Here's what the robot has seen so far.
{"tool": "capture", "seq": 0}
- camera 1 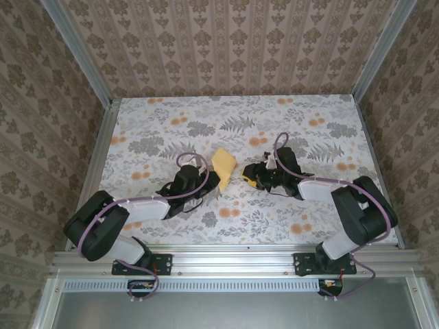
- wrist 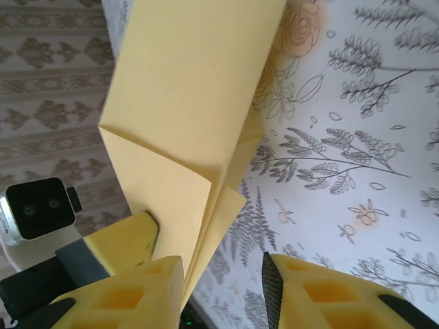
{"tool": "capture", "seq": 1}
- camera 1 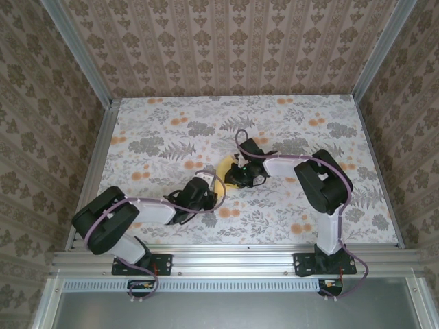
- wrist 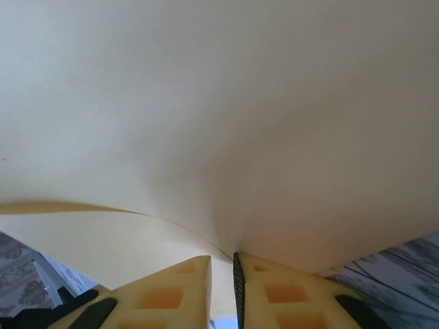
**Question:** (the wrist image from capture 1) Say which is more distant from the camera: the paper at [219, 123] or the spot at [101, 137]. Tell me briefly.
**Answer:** The spot at [101, 137], by depth.

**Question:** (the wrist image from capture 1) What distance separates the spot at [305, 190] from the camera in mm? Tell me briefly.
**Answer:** 63 millimeters, roughly.

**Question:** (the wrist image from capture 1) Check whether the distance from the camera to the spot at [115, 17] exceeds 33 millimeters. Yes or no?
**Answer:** Yes

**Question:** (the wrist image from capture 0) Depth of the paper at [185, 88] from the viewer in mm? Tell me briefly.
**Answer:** The depth is 137 millimeters.

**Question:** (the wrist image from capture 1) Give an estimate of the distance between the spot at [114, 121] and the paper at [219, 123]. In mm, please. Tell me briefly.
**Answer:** Looks like 40 millimeters.

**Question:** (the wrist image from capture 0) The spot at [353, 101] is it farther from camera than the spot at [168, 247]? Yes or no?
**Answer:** No

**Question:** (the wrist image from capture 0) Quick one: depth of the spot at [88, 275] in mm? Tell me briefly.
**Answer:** 156 millimeters or so.

